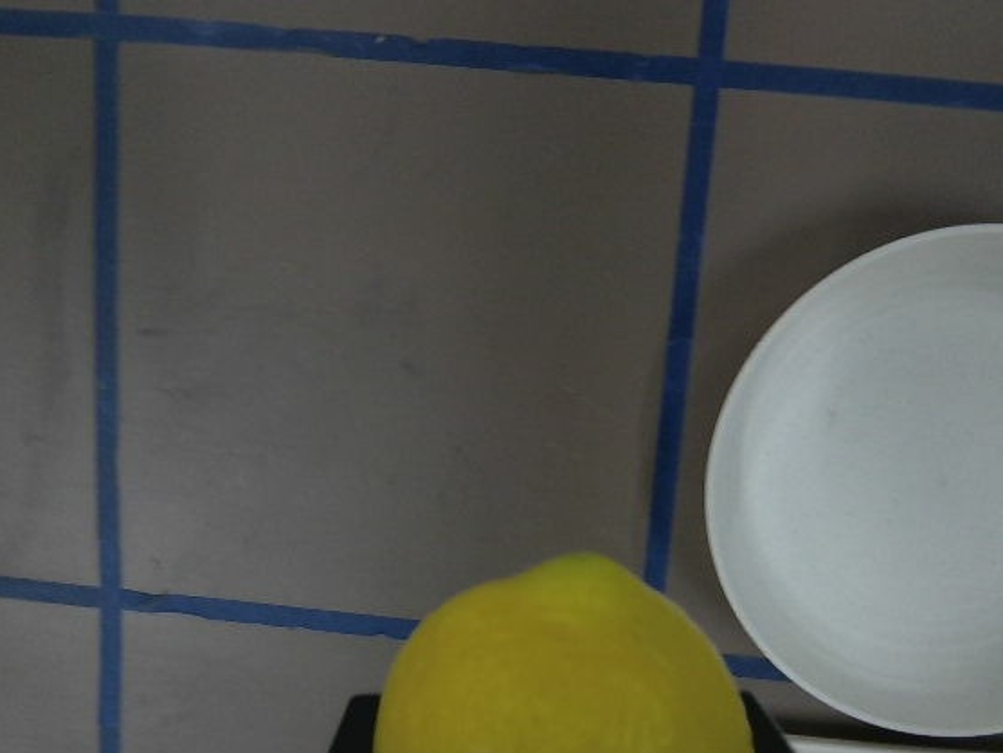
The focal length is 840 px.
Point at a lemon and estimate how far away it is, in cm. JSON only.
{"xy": [562, 721], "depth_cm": 12.3}
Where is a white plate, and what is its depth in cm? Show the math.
Pixel: (883, 490)
Edge pixels: (883, 247), (883, 725)
Apparent span = 725 - 247 = 478 px
Real span ≈ 18.8 cm
Depth = focal length · real span / apparent span = 840 · 18.8 / 478 = 33.0 cm
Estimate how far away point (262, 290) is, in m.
0.344
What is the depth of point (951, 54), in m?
0.312
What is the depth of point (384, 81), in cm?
32.6
